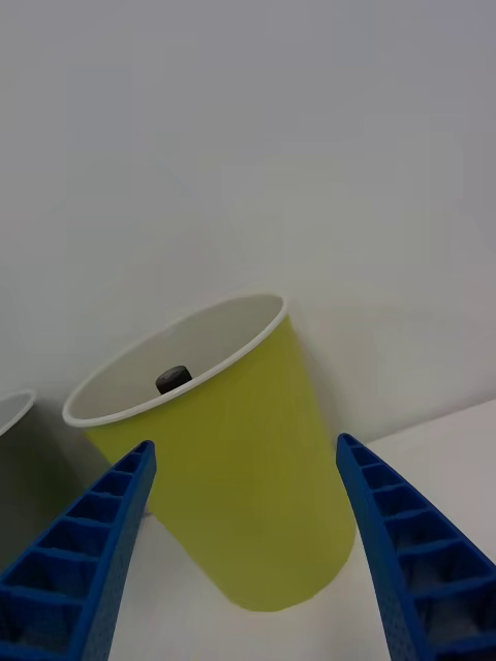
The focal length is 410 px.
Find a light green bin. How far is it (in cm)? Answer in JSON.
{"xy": [253, 485], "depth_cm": 29.2}
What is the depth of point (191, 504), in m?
0.295
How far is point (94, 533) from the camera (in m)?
0.108
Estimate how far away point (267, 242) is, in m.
0.402
